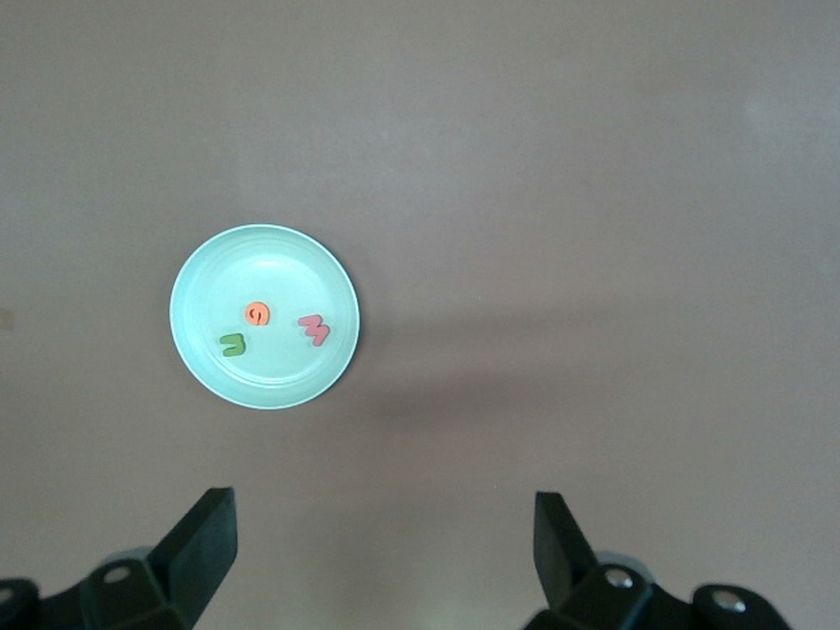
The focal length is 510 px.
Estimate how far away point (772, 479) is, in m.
0.604
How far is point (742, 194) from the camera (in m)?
0.550
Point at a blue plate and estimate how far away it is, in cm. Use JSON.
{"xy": [264, 307], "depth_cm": 55.0}
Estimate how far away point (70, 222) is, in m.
0.539
